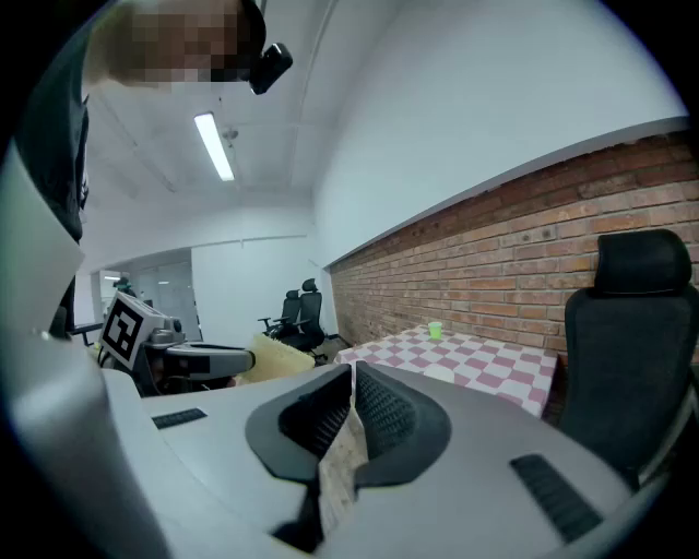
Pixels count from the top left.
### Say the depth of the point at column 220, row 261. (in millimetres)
Approx. 2714 mm.

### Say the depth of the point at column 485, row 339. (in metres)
Approx. 0.670 m.

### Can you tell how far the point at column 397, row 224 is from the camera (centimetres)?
Approx. 108.5 cm.

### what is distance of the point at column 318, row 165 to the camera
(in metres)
Approx. 2.748 m.

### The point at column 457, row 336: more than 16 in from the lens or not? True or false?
True.

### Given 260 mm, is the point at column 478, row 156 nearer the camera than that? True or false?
False.

